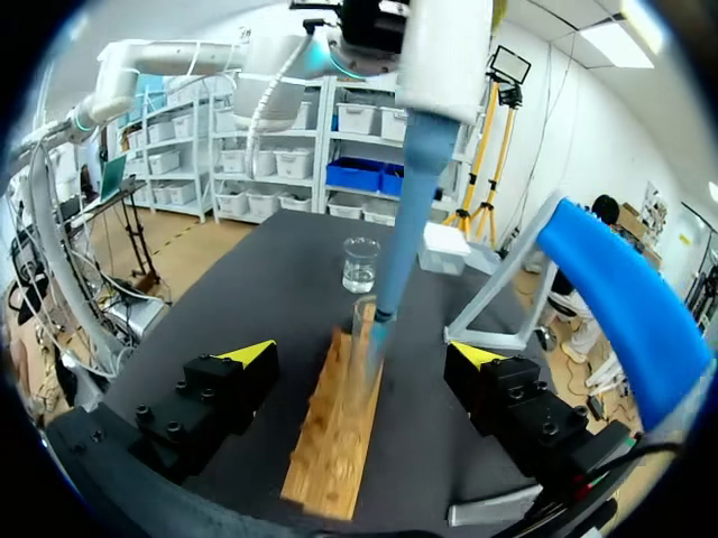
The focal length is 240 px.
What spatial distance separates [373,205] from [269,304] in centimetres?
179.1

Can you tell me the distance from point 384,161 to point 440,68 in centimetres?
228.6

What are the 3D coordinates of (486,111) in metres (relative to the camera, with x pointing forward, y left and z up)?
(1.239, -0.851, 1.049)

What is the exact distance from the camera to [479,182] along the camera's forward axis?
2.017 meters

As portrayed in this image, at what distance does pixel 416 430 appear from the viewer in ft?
0.747

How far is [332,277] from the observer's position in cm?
46.1

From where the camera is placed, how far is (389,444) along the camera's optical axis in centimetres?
21.2

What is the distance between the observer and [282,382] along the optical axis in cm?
26.4

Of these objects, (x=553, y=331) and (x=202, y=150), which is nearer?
(x=553, y=331)

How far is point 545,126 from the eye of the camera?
1.556 metres

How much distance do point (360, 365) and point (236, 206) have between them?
2.325m

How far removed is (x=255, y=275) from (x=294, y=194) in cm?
188.7

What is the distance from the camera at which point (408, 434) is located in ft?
0.734

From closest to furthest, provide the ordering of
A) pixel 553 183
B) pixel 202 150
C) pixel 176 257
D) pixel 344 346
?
pixel 344 346
pixel 176 257
pixel 553 183
pixel 202 150

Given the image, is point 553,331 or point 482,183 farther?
point 482,183

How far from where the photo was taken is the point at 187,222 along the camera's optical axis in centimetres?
212.9

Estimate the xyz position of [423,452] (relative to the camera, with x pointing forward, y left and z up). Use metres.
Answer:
(0.203, -0.069, -0.221)

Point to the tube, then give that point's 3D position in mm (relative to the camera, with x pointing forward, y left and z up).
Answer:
(361, 358), at (120, 1, -51)
